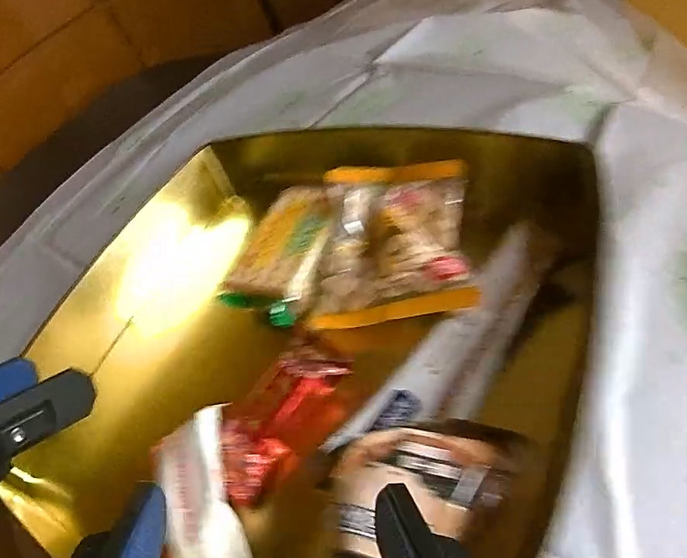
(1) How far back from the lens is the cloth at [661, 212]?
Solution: Depth: 0.250 m.
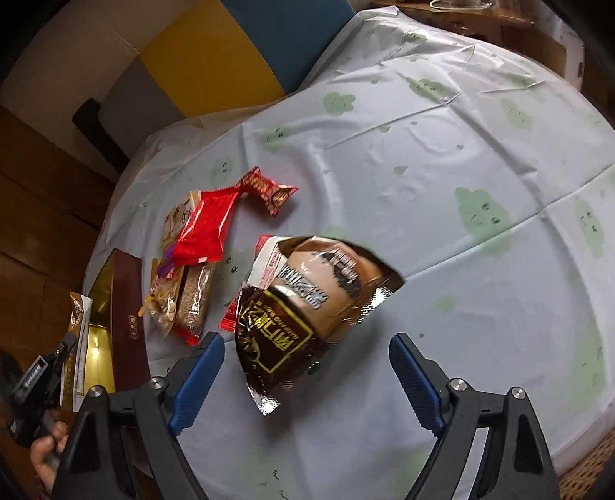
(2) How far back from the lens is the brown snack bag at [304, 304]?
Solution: Depth: 0.128 m.
